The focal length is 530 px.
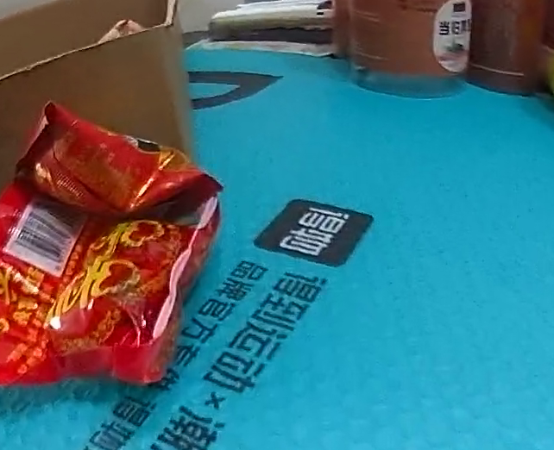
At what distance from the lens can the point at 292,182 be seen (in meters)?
0.247

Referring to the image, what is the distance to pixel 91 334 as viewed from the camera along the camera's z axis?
13.5 centimetres

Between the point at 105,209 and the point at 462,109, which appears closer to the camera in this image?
the point at 105,209

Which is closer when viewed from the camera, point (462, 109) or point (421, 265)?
point (421, 265)

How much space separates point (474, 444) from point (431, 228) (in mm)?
101

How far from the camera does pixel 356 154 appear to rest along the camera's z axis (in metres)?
0.267

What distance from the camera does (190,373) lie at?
0.509 feet

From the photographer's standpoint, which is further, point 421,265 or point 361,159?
point 361,159

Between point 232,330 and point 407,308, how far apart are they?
58mm

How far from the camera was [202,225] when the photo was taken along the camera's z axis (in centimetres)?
16.8

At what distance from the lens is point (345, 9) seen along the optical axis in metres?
0.392

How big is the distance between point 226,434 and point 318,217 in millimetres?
108

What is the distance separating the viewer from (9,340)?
14.4 cm

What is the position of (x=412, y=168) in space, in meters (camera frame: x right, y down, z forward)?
(0.064, -0.030, 0.253)

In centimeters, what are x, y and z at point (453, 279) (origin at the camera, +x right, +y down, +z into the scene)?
(6.3, 1.7, 18.3)

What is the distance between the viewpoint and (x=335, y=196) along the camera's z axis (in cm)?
23.3

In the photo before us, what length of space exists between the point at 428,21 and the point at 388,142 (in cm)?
9.5

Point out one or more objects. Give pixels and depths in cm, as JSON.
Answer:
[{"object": "teal mat", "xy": [531, 359], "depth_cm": 14.9}]
